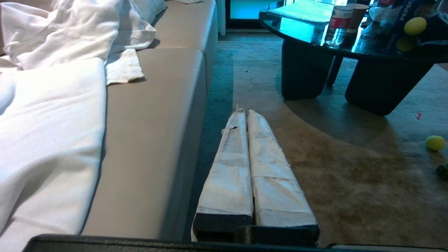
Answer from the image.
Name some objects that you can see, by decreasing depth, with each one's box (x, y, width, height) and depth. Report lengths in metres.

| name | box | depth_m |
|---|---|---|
| yellow ball | [426, 135, 20, 16] | 1.018 |
| paper cup | [346, 4, 23, 29] | 0.889 |
| yellow ball | [404, 17, 23, 19] | 0.888 |
| clear plastic water bottle | [324, 6, 30, 40] | 0.774 |
| white blanket | [1, 0, 155, 84] | 0.666 |
| beige leather sofa | [82, 0, 136, 240] | 0.492 |
| white blanket | [0, 58, 106, 194] | 0.472 |

